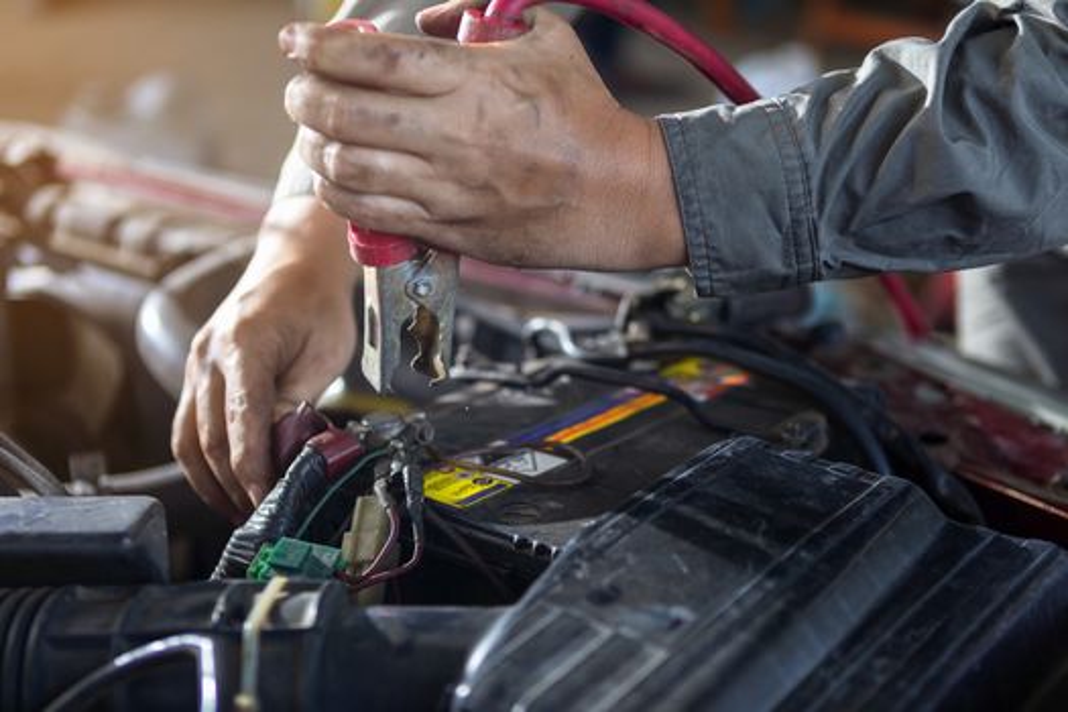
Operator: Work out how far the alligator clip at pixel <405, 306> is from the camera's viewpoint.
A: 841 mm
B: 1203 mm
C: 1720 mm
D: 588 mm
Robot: A
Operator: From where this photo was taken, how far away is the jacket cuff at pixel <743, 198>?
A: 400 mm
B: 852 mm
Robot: B
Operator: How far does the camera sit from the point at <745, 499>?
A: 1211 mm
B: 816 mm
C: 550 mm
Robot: B
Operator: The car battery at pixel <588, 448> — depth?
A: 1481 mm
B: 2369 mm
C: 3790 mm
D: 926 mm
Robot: D
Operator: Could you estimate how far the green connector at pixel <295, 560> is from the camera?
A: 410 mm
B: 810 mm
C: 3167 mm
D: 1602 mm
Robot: B
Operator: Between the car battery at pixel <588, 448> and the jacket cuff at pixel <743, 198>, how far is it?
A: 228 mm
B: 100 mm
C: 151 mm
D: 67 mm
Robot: C
